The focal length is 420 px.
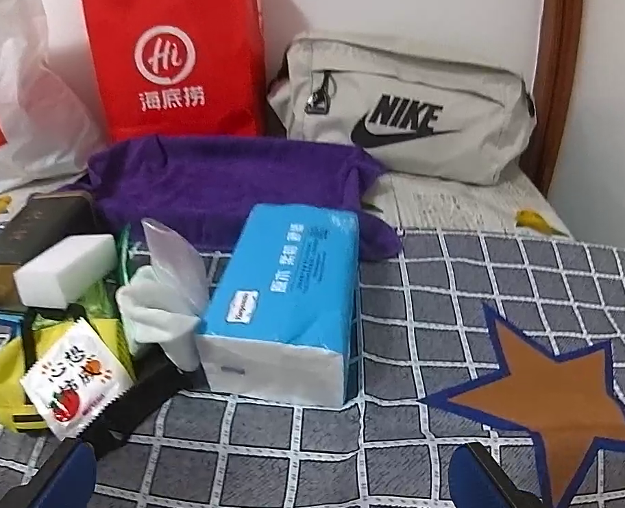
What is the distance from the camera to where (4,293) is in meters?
0.304

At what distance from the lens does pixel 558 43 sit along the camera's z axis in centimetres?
57.4

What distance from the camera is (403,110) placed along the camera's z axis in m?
0.513

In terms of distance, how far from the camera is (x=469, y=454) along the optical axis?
9.1 cm

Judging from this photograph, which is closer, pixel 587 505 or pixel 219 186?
pixel 587 505

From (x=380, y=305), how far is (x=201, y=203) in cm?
23.7

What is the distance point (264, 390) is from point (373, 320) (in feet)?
0.351

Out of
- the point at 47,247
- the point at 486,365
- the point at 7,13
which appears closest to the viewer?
the point at 486,365

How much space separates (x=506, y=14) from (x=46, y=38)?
716 millimetres

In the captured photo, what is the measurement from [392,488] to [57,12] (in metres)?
0.792

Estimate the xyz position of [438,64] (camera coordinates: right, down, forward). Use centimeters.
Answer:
(17.2, -26.0, 51.7)

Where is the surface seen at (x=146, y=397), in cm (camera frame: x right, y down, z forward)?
(-10.4, 8.8, 23.9)

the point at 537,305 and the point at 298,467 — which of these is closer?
the point at 298,467

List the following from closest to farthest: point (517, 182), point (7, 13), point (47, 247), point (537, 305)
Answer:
point (47, 247) < point (537, 305) < point (7, 13) < point (517, 182)

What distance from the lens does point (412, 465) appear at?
0.206 meters

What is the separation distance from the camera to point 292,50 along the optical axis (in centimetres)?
54.5

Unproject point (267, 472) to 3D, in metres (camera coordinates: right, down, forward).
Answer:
(-0.024, 0.124, 0.218)

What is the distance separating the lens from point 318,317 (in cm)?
24.4

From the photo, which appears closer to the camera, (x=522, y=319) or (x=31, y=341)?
(x=31, y=341)

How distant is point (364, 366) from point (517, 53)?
0.649 meters

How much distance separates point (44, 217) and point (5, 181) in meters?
0.295

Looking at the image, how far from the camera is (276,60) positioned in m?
0.634

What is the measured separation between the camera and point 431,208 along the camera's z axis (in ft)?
1.563
